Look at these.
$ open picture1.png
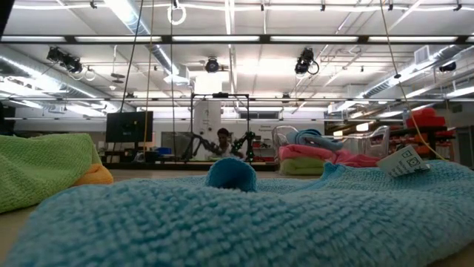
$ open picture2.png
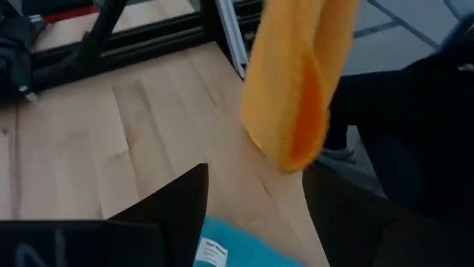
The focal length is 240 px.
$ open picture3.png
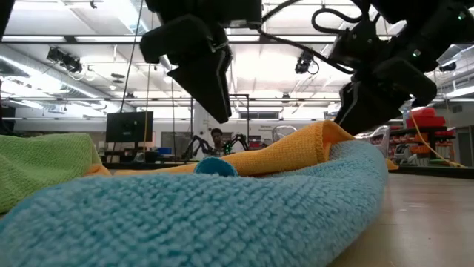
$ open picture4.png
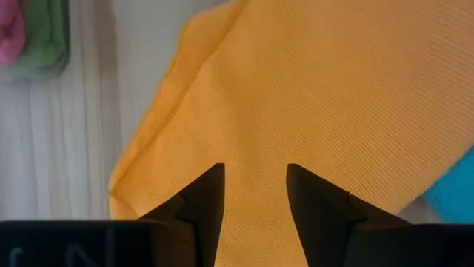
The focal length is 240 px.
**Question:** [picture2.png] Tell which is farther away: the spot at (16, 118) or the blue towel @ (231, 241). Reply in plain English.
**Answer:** Of the spot at (16, 118) and the blue towel @ (231, 241), the one farther from the camera is the spot at (16, 118).

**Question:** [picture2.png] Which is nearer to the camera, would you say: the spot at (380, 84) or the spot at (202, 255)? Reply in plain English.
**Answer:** When the spot at (380, 84) and the spot at (202, 255) are compared by distance to the camera, the closer is the spot at (202, 255).

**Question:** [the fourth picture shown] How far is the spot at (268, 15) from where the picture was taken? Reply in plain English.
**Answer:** The depth at the spot at (268, 15) is 0.178 metres.

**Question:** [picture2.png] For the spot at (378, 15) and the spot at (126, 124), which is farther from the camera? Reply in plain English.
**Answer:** Of the spot at (378, 15) and the spot at (126, 124), the more remote from the camera is the spot at (378, 15).

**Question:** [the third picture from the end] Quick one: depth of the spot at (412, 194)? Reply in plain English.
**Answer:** Seen from the camera, the spot at (412, 194) lies at a depth of 0.560 metres.

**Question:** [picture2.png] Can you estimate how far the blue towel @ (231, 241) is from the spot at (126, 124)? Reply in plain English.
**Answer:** The straight-line distance between the spot at (126, 124) and the blue towel @ (231, 241) is 0.221 metres.

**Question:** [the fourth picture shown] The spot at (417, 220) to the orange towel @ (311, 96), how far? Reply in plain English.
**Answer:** The distance of the spot at (417, 220) from the orange towel @ (311, 96) is about 0.108 metres.

